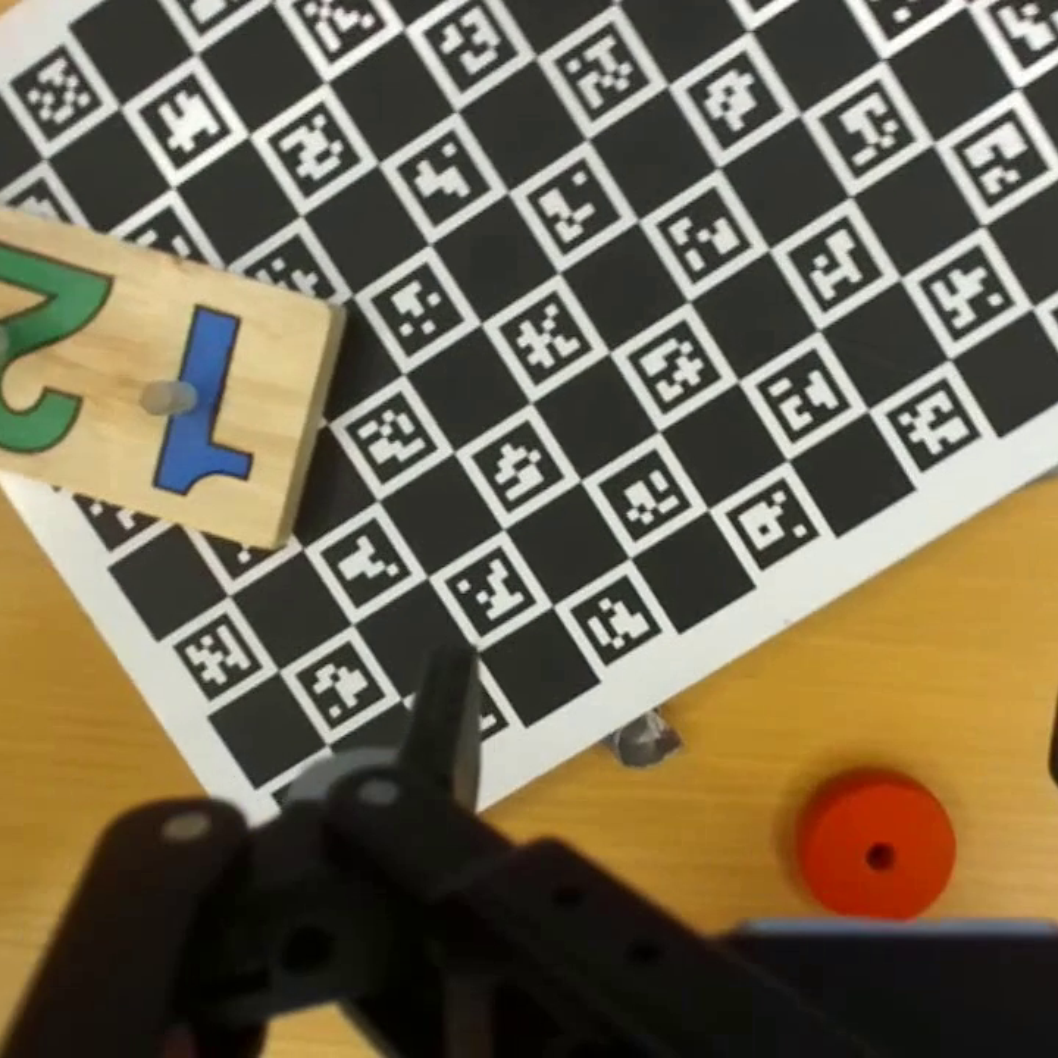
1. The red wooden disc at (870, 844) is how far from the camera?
255 millimeters
